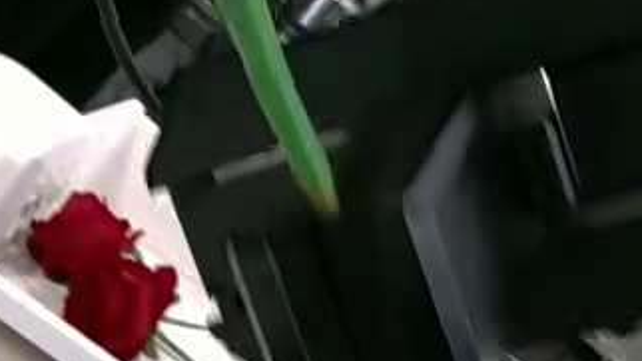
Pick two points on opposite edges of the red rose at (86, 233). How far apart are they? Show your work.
Actual size ≈ 6.9 cm
Edge pixels: (42, 266), (113, 214)
Apparent size = √((113 − 42)² + (266 − 214)²) = 88 px
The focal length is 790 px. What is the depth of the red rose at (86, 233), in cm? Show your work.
Depth = focal length × actual size ÷ apparent size = 790 × 6.9 ÷ 88 = 61.9 cm
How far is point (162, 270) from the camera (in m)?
0.621
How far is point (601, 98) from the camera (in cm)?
13.1
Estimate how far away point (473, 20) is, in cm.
13.0
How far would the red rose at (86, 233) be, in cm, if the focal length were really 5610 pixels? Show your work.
Depth = focal length × actual size ÷ apparent size = 5610 × 6.9 ÷ 88 = 439.9 cm
